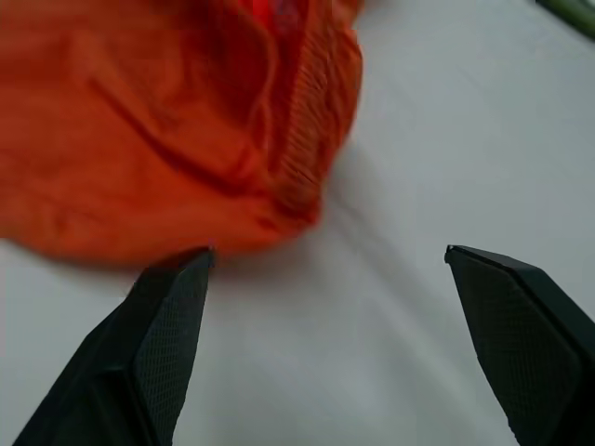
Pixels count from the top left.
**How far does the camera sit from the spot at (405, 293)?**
17.6 centimetres.

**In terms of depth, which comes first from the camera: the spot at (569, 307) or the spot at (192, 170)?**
The spot at (569, 307).

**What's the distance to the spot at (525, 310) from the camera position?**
6.9 centimetres.

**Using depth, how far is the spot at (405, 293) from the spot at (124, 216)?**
13.5 centimetres.

